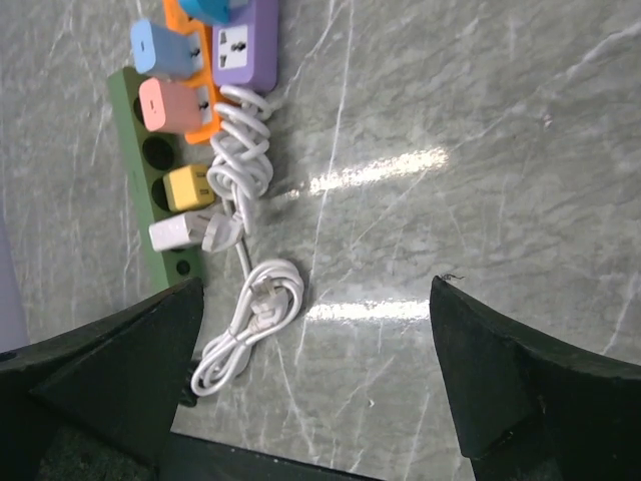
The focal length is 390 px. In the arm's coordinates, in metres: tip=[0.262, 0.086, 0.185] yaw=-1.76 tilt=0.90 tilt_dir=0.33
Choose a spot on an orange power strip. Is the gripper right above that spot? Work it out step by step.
Orange power strip: pixel (178, 22)
Going straight down, the gripper lands at: (447, 237)
Gap right in the image ≈ -0.248 m
Gap up in the image ≈ 0.193 m
Image right, in the arm's axes = (cos(yaw), sin(yaw)) = (cos(-1.76), sin(-1.76)) = (-0.188, -0.982)
Image up, in the arm's axes = (-sin(yaw), cos(yaw)) = (0.982, -0.188)
Move = gap right × image right + gap up × image up = -0.248 × (-0.188, -0.982) + 0.193 × (0.982, -0.188) = (0.236, 0.207) m
New position = tip + move = (0.262, 0.086) + (0.236, 0.207) = (0.498, 0.293) m
Length of the move = √(0.236² + 0.207²) = 0.314 m
Lined up (within 0.02 m)? 0.314 ≥ 0.02, so no
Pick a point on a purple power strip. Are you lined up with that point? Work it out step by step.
Purple power strip: pixel (245, 44)
Going straight down, the gripper lands at: (447, 237)
Gap right in the image ≈ -0.166 m
Gap up in the image ≈ 0.160 m
Image right, in the arm's axes = (cos(yaw), sin(yaw)) = (cos(-1.76), sin(-1.76)) = (-0.188, -0.982)
Image up, in the arm's axes = (-sin(yaw), cos(yaw)) = (0.982, -0.188)
Move = gap right × image right + gap up × image up = -0.166 × (-0.188, -0.982) + 0.160 × (0.982, -0.188) = (0.188, 0.133) m
New position = tip + move = (0.262, 0.086) + (0.188, 0.133) = (0.450, 0.219) m
Length of the move = √(0.188² + 0.133²) = 0.230 m
Lined up (within 0.02 m)? 0.230 ≥ 0.02, so no
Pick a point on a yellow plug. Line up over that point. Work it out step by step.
Yellow plug: pixel (187, 189)
Going straight down, the gripper lands at: (447, 237)
Gap right in the image ≈ -0.251 m
Gap up in the image ≈ 0.035 m
Image right, in the arm's axes = (cos(yaw), sin(yaw)) = (cos(-1.76), sin(-1.76)) = (-0.188, -0.982)
Image up, in the arm's axes = (-sin(yaw), cos(yaw)) = (0.982, -0.188)
Move = gap right × image right + gap up × image up = -0.251 × (-0.188, -0.982) + 0.035 × (0.982, -0.188) = (0.082, 0.240) m
New position = tip + move = (0.262, 0.086) + (0.082, 0.240) = (0.344, 0.326) m
Length of the move = √(0.082² + 0.240²) = 0.254 m
Lined up already (within 0.02 m)? 0.254 ≥ 0.02, so no
